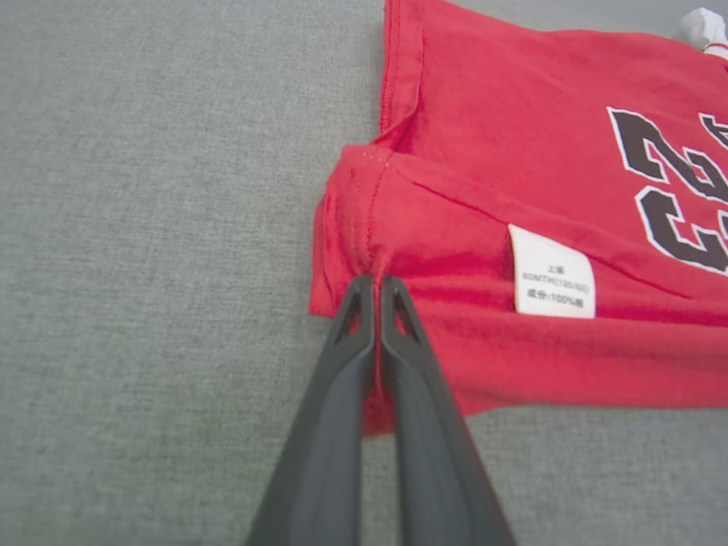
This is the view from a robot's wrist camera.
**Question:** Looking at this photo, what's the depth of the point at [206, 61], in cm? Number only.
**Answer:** 19.2

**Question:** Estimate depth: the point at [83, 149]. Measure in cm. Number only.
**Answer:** 16.0

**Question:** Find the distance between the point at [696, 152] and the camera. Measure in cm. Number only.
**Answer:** 19.3

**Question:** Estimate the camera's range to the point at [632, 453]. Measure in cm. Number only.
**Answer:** 12.9

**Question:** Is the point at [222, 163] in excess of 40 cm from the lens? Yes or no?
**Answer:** No

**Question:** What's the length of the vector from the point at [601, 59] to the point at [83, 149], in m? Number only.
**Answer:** 0.282

